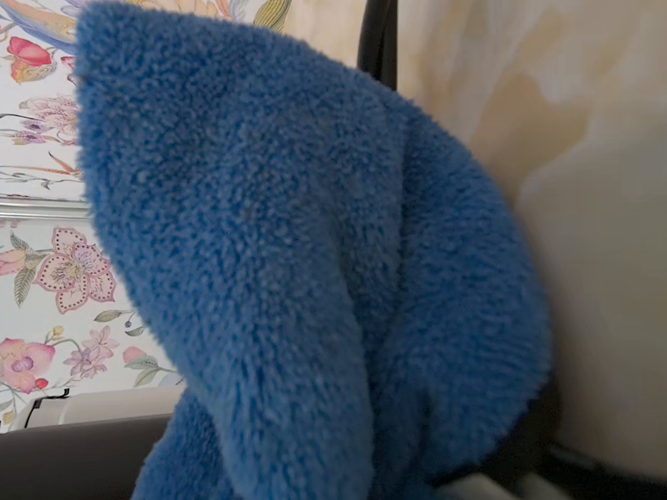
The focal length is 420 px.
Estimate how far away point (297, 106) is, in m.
0.076
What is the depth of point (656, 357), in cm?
6.5
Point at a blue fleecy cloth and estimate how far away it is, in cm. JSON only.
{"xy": [275, 264], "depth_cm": 6.9}
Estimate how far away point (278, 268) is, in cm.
6.8
